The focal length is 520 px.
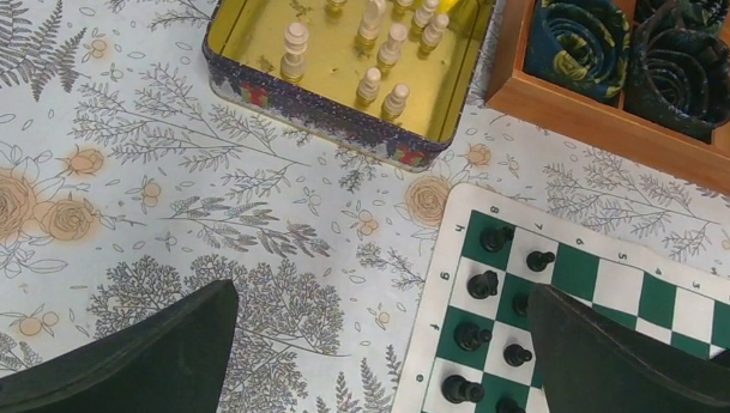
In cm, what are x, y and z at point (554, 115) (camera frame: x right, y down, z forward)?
(14.6, -7.0, 39.4)

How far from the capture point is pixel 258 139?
1.201 feet

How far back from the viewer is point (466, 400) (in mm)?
316

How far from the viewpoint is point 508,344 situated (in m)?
0.358

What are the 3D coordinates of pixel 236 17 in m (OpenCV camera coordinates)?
(-0.091, -0.135, 0.379)

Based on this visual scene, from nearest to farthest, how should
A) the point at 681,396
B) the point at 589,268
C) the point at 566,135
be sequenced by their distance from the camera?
the point at 681,396 < the point at 589,268 < the point at 566,135

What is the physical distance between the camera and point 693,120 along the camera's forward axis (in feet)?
1.170

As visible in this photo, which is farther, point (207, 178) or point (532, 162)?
point (532, 162)

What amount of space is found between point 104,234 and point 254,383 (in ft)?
0.436

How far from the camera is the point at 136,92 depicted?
35.9 centimetres

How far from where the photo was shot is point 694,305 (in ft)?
1.296

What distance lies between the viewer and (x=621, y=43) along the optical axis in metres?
0.383

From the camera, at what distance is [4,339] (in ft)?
0.997

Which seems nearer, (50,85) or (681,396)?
(681,396)

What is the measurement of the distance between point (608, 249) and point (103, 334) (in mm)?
360

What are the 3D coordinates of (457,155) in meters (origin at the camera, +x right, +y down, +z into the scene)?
(0.071, -0.039, 0.393)

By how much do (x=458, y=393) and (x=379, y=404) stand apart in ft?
0.172

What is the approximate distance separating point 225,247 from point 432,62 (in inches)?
8.24

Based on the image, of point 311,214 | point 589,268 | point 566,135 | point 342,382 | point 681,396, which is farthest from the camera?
point 566,135

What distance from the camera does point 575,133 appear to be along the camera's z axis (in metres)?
0.406

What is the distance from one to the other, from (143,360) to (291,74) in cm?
31.0

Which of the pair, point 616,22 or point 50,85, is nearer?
point 50,85

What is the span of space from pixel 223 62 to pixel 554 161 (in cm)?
25.7
